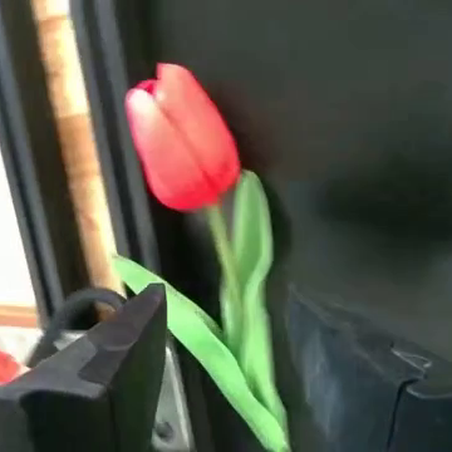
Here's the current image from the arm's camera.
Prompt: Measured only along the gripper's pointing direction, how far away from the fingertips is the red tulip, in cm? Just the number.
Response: 4

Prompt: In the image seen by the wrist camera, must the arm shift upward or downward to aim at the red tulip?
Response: up

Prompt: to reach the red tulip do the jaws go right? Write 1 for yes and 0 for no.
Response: 0

